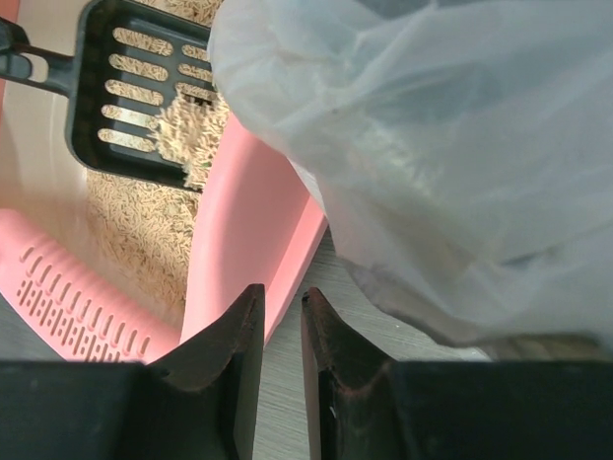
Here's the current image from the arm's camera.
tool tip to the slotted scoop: 7.3 in
